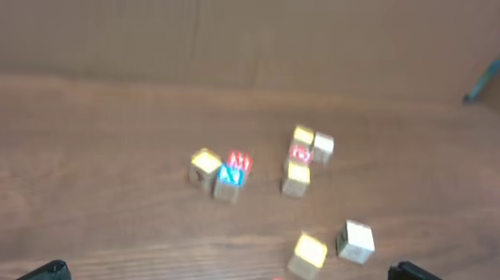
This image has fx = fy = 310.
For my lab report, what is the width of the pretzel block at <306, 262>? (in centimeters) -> 3.0 cm.
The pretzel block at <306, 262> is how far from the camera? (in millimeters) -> 312 mm.
